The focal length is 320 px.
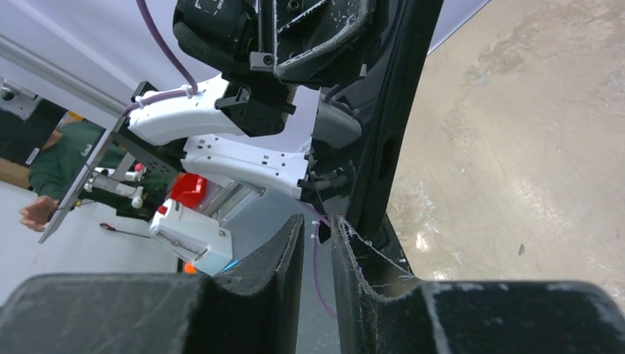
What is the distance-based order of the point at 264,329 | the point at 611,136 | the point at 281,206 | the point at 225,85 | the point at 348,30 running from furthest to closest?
1. the point at 281,206
2. the point at 611,136
3. the point at 225,85
4. the point at 348,30
5. the point at 264,329

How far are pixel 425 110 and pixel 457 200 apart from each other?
0.20 metres

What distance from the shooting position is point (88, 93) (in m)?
0.63

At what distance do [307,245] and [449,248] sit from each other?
29.0cm

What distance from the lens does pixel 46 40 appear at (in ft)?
2.04

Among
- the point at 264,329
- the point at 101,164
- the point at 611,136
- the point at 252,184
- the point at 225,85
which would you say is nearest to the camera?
the point at 264,329

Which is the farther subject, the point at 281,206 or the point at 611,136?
the point at 281,206

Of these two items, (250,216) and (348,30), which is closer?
(348,30)

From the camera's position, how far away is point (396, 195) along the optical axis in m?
0.56

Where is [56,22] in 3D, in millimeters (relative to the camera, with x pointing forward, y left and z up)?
(666, 552, 334)

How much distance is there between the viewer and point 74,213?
8.059 feet

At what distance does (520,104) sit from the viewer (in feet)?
1.55

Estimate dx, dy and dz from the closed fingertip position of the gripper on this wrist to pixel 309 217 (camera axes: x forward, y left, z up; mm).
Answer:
(546, 18, -51)

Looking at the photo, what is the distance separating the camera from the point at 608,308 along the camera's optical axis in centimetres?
3.3

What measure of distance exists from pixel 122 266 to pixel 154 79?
2.28m

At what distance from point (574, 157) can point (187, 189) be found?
1248mm

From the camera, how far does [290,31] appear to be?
17.3cm

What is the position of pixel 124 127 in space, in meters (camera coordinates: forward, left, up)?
(0.434, 0.265, 0.073)

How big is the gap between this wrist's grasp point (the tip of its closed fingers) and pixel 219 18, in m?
0.19

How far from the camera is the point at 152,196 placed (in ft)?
5.19

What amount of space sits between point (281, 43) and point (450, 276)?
0.39 metres

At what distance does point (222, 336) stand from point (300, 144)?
0.81m

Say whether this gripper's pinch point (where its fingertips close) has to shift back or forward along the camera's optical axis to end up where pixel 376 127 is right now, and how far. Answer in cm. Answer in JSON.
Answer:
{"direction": "back", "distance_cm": 2.6}

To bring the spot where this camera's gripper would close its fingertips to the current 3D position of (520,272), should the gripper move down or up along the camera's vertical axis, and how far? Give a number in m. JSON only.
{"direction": "down", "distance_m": 0.083}

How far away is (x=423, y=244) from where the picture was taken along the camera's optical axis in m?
0.48

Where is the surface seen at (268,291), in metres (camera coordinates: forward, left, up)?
(0.069, 0.011, -0.024)

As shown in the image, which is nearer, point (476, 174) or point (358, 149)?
point (358, 149)
